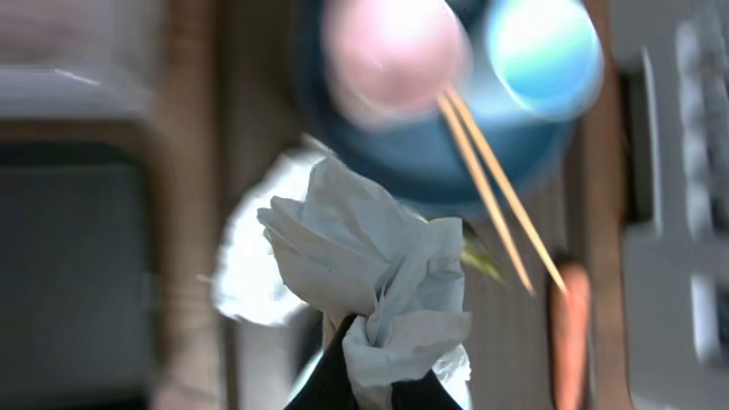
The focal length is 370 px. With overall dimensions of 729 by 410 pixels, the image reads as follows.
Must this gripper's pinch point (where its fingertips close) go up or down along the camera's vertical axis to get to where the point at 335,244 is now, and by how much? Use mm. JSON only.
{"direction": "up", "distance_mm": 23}

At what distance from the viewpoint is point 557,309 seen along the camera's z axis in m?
0.30

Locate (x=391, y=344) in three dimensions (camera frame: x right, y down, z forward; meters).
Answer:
(0.005, 0.028, 0.075)

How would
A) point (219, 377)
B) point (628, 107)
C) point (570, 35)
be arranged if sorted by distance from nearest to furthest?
point (570, 35) → point (219, 377) → point (628, 107)

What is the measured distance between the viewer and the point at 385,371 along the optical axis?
6.7 cm

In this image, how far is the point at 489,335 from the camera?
30.0 cm

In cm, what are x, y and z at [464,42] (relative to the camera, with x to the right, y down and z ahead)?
(5.4, -9.1, 20.5)

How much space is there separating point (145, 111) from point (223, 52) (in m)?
0.07

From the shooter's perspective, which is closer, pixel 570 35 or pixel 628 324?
pixel 570 35

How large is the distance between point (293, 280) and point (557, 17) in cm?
23.4

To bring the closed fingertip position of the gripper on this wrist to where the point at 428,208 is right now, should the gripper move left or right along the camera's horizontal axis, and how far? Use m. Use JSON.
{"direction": "right", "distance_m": 0.041}

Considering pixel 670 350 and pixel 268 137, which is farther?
pixel 670 350

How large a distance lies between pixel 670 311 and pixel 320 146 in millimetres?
307

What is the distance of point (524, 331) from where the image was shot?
30.7cm

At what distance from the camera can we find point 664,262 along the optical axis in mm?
297

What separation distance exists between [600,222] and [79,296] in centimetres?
41.0

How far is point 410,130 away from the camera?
286 millimetres

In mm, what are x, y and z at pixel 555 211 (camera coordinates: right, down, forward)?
(161, 5, 315)

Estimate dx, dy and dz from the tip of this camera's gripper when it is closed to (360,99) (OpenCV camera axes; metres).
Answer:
(-0.003, -0.090, 0.100)

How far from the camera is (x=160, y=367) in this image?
9.80 inches

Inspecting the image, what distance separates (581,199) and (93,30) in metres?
0.39

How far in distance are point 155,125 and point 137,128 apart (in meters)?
0.01

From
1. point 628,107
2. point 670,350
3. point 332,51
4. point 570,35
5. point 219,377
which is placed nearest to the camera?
point 332,51

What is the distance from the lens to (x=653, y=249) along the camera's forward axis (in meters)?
0.30

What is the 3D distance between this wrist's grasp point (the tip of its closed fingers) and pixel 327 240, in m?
0.03

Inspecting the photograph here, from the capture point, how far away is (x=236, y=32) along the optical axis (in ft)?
0.86

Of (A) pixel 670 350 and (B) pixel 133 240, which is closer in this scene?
(B) pixel 133 240
